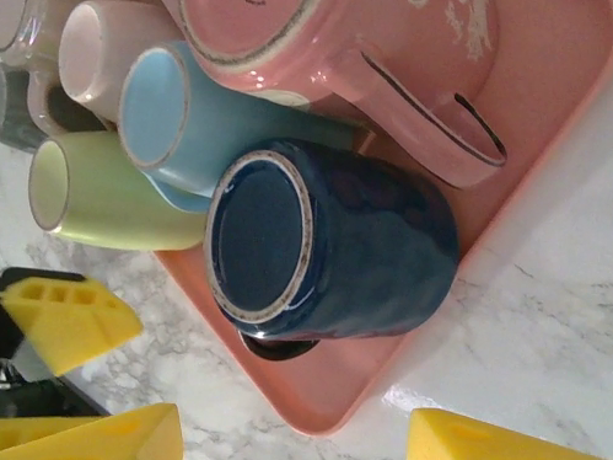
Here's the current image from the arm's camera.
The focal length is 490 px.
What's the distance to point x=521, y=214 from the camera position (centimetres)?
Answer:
21.9cm
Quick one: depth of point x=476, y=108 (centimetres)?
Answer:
23.0cm
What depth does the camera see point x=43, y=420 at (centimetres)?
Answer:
18.3cm
